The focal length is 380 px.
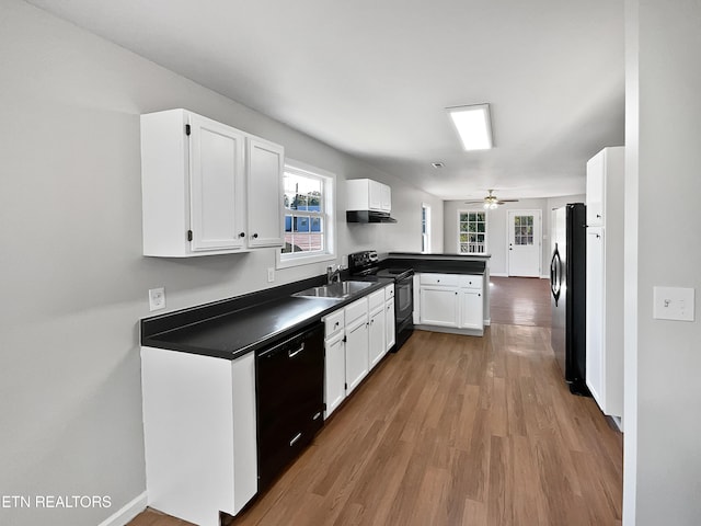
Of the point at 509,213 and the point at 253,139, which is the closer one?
the point at 253,139

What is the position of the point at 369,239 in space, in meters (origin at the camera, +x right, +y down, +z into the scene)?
(0.27, -0.34, 5.39)

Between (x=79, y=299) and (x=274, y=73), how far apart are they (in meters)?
1.60

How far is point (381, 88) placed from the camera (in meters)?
2.51

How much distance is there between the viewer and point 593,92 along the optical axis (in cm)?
259

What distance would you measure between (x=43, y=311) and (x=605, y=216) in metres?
3.31

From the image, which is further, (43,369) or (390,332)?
(390,332)

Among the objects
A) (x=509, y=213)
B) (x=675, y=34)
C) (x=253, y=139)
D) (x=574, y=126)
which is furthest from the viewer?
(x=509, y=213)

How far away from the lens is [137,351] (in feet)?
6.58

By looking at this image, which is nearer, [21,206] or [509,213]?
[21,206]

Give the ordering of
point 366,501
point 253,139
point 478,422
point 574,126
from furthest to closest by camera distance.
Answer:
point 574,126 > point 478,422 > point 253,139 > point 366,501

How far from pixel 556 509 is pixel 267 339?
1.74 m

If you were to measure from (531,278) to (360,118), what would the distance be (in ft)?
31.2

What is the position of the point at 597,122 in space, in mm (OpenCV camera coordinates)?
(2146, -1223, 3291)

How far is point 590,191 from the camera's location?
3037 mm

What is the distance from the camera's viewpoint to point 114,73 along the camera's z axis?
1.88m

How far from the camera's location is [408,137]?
12.5 ft

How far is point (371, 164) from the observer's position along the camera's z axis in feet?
17.7

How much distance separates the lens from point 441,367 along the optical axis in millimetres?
4020

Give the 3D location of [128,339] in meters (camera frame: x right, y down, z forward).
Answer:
(-1.15, 0.39, 1.96)

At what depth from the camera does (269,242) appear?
8.57 ft

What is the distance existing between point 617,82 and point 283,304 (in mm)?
2719

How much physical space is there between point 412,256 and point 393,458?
12.6ft
